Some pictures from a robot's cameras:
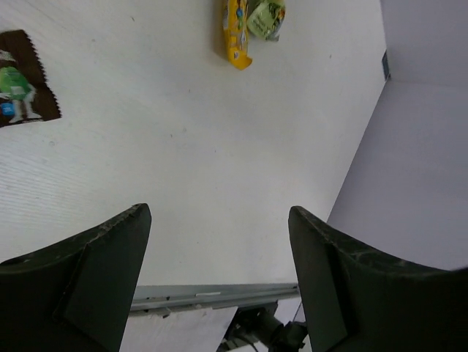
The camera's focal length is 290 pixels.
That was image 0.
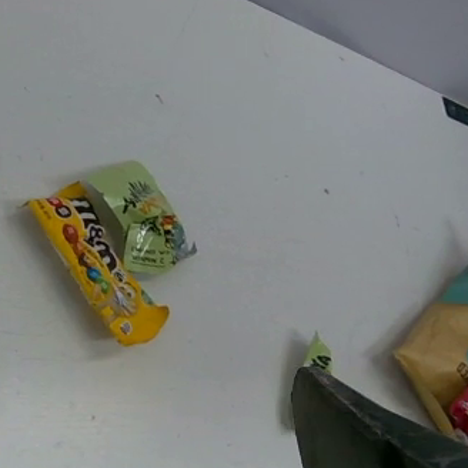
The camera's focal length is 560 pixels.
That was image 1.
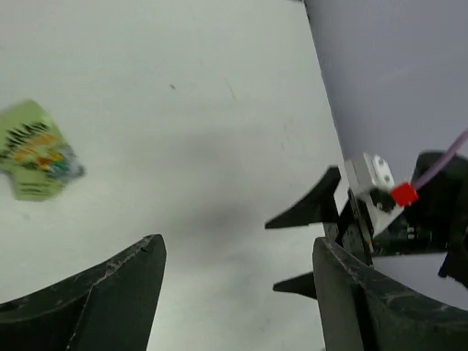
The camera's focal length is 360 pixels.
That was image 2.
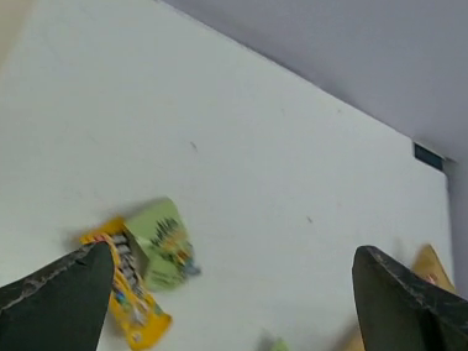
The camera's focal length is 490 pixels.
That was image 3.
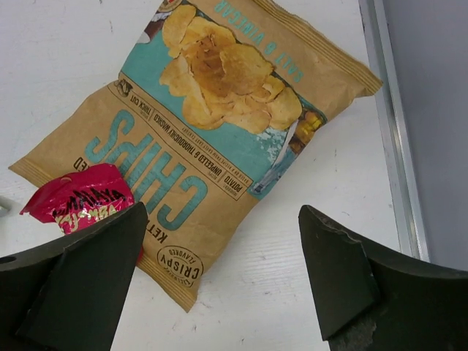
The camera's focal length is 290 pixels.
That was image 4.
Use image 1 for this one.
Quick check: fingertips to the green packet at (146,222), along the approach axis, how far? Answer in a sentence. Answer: Along the gripper's pointing direction, the green packet at (146,222) lies ahead of the fingertips by 23.6 centimeters.
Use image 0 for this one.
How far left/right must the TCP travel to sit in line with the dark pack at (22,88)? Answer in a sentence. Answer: The left/right gap between the gripper fingers and the dark pack at (22,88) measures 13.8 centimeters to the left.
